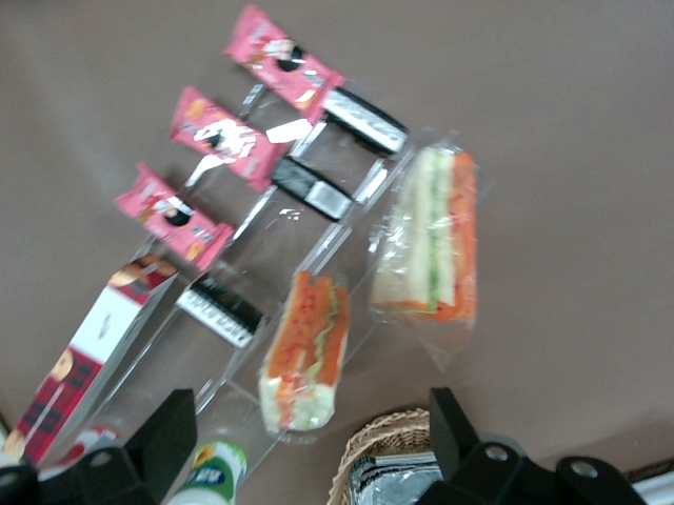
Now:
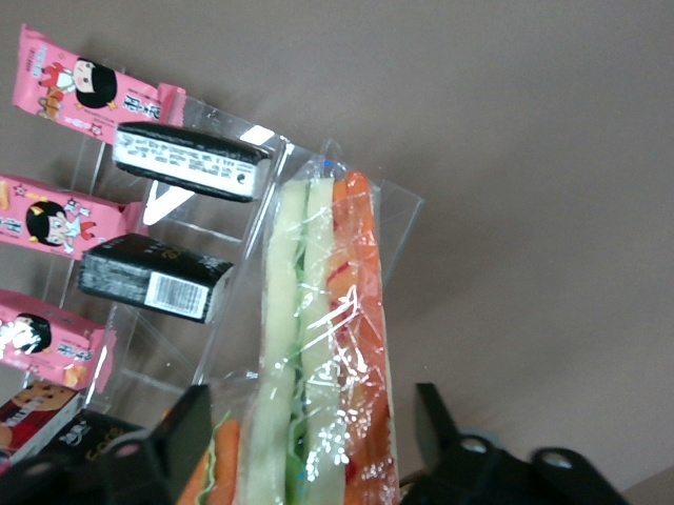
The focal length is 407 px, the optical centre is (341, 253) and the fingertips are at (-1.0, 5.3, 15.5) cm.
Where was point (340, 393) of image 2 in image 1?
[452, 254]
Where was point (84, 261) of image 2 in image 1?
[280, 162]
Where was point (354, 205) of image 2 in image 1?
[465, 169]
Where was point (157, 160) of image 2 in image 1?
[350, 114]
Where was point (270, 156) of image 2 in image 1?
[409, 131]
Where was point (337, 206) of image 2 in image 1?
[456, 167]
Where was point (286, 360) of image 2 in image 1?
[428, 229]
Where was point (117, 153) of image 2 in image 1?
[326, 103]
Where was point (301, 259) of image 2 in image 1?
[434, 187]
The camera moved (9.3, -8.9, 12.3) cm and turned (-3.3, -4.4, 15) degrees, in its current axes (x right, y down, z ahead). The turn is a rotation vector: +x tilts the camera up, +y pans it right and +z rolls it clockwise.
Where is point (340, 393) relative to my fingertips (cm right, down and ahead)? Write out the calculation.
Match in image 1: (452, 254)
Lens distortion: small
With the camera's turn undone = (452, 254) rotated by (3.3, 4.4, -15) degrees = (480, 197)
Shift in y = 197 - 393 = -196 px
Pixels from centre = 197 - 253 = -56 px
Depth = (focal length × move down - pixels from centre × move ahead) / shift = (407 × (-8.9) - (-56) × 12.3) / (-196) = (-3622.3 - (-688.8)) / (-196) = -2933.5 / (-196) = 15.0 cm
Right of the camera = (x - centre x) × depth / focal length = (340 - 341) × 15.0 / 407 = 0.0 cm
Down from the camera = (y - centre y) × depth / focal length = (393 - 253) × 15.0 / 407 = 5.2 cm
Offset = (right, down, depth) - fingertips = (0.0, 5.2, 15.0) - (-1.0, 5.3, 15.5) = (1.0, -0.1, -0.5) cm
Between the fingers? yes
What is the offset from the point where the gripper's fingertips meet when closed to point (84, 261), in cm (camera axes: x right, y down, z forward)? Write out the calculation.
Match in image 1: (280, 162)
Lens distortion: small
With the camera's turn undone = (280, 162) rotated by (3.3, 4.4, -15) degrees = (286, 153)
Shift in x = 286 - 84 = 202 px
Pixels from centre = 286 - 341 = -55 px
Depth = (focal length × move right - pixels from centre × move ahead) / shift = (407 × 9.3 - (-55) × 12.3) / 202 = (3785.1 - (-676.5)) / 202 = 4461.6 / 202 = 22.1 cm
Right of the camera ≈ -14.1 cm
Down from the camera ≈ 0.5 cm
Offset = (right, down, depth) - fingertips = (-14.1, 0.5, 22.1) - (-1.0, 5.3, 15.5) = (-13.1, -4.8, 6.6) cm
Between the fingers? no
